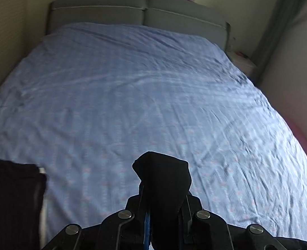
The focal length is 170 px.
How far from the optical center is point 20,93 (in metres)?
0.612

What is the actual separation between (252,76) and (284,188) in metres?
1.859

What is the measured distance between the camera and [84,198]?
0.389m

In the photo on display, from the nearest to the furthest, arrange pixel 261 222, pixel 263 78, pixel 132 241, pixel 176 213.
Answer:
pixel 132 241 → pixel 176 213 → pixel 261 222 → pixel 263 78

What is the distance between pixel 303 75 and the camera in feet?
4.176

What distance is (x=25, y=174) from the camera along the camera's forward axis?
1.000ft

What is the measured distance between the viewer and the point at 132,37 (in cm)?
115.2

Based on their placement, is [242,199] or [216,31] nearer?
[242,199]

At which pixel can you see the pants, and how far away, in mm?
(162, 180), 104 mm

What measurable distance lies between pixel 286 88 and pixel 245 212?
178.7 centimetres

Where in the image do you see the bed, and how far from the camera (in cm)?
(137,104), 67.3 cm

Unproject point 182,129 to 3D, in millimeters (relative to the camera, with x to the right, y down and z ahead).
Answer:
(105, 15, 626)

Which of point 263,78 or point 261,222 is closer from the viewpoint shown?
point 261,222

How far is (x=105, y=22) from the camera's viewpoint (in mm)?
1296

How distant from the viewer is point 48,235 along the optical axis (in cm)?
29.7

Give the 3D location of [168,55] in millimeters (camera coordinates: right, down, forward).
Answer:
(97, -465, 1099)

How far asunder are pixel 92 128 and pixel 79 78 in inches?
13.04

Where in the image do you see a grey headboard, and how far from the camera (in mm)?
(137, 12), 1347 mm

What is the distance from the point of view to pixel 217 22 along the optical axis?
1.517 m

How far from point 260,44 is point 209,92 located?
171.3 cm
